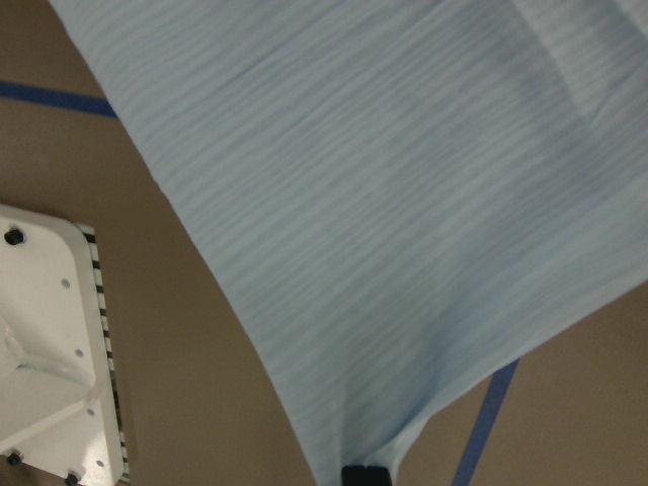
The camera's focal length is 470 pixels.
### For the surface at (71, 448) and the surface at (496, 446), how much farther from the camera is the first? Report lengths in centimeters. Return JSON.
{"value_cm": 8.1}

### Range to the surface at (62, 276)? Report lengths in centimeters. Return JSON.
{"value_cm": 29.8}

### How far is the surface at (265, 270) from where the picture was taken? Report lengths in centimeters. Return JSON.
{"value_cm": 23.4}

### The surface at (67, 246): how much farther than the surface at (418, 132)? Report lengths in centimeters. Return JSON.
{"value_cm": 7.3}

